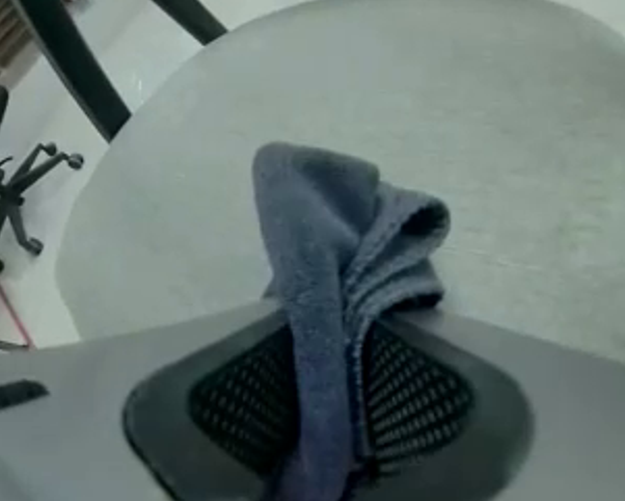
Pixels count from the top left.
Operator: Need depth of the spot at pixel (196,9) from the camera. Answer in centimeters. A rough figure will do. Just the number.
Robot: 27
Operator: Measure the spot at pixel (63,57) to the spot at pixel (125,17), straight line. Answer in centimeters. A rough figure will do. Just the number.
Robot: 240
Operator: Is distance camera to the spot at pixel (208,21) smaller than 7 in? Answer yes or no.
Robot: No.
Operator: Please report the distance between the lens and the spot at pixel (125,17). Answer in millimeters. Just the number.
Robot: 1687
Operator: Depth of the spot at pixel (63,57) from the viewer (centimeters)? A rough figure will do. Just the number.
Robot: 20
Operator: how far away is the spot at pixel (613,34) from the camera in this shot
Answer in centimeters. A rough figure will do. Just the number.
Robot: 12
